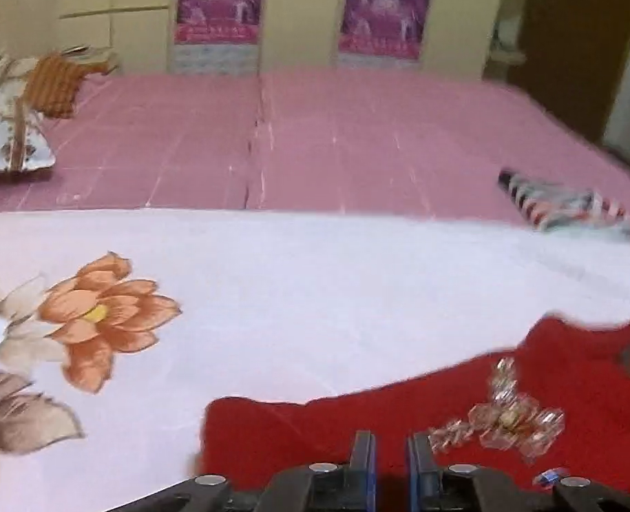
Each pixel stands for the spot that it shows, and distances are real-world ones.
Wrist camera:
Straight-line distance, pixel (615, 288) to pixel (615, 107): 346 centimetres.
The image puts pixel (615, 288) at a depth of 29 centimetres.
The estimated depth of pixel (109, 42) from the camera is 215 centimetres.
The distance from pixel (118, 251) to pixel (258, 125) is 101 centimetres.
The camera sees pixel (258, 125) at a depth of 124 centimetres.
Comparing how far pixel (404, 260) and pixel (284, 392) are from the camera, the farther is pixel (404, 260).
